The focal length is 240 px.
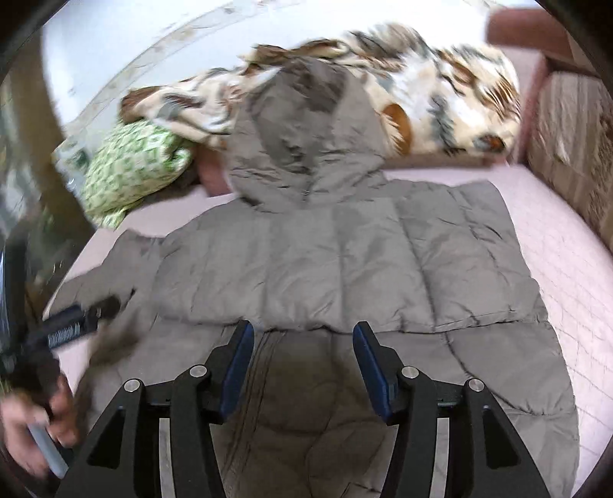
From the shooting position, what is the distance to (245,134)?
35.6cm

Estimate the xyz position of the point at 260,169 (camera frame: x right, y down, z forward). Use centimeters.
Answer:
(-7.2, -16.1, 37.2)

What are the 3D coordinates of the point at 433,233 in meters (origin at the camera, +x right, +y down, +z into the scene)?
(0.127, -0.030, 0.203)

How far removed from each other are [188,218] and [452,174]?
574mm

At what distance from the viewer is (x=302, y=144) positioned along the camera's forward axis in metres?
0.386

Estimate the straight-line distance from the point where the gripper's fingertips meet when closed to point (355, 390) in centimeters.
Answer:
6.4

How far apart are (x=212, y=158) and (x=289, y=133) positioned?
234mm

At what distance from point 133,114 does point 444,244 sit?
0.789 metres

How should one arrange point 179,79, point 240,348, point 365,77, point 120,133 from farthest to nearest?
point 179,79 → point 120,133 → point 365,77 → point 240,348

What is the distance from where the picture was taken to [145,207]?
0.571 m

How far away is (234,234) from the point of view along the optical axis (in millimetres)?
275

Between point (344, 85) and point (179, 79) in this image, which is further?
point (179, 79)

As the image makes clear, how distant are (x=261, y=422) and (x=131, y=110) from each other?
81.1 centimetres

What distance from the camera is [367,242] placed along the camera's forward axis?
222 mm

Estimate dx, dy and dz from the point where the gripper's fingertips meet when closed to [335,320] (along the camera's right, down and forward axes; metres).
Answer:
(0.025, 0.007, 0.050)

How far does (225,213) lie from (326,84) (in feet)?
0.944

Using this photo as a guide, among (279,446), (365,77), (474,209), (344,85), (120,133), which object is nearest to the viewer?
(279,446)

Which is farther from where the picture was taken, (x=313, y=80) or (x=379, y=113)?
(x=379, y=113)

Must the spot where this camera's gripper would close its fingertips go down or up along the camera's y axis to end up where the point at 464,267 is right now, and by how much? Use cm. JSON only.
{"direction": "up", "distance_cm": 3.4}

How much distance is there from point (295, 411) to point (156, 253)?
32.1cm

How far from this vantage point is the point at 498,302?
13.8cm

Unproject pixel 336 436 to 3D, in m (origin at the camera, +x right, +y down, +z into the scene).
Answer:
(0.022, 0.111, 0.122)

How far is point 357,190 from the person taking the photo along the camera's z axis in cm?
31.8

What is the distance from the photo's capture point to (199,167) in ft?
1.762

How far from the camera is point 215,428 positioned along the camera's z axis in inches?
5.37

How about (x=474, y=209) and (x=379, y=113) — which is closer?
(x=474, y=209)

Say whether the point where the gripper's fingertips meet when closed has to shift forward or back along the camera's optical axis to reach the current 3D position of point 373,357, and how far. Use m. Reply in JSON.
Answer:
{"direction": "back", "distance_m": 0.044}
